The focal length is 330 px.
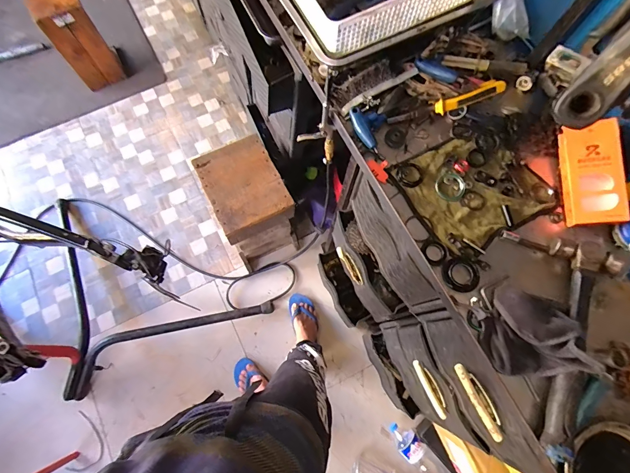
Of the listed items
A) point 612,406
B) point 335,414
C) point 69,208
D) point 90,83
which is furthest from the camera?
point 90,83

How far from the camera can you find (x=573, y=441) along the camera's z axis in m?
0.49

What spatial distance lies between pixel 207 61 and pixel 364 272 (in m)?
1.39

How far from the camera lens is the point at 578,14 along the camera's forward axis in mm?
586

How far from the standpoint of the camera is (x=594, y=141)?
596 millimetres

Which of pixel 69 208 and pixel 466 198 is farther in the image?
pixel 69 208

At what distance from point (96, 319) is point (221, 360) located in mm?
530

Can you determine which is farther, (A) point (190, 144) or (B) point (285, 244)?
(A) point (190, 144)

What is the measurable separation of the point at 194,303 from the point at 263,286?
0.28 meters

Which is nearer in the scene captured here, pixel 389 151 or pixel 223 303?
pixel 389 151

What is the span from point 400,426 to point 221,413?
940 millimetres

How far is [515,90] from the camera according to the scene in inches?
27.33

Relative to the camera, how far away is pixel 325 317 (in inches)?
53.69

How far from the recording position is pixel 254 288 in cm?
137.3

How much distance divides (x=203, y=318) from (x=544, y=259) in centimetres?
111.0

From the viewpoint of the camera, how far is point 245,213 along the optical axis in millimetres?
1069

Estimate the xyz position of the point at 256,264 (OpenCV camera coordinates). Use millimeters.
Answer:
(-252, 122, 1401)

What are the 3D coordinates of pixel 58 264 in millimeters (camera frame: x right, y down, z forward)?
(-1055, 116, 1313)

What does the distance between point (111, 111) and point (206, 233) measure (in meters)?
0.75

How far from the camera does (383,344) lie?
3.868 feet

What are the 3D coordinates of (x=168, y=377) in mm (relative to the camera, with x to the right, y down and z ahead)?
(-584, 561, 1281)

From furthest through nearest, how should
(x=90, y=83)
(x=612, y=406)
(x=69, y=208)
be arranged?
1. (x=90, y=83)
2. (x=69, y=208)
3. (x=612, y=406)

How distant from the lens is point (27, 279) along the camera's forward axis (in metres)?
1.31
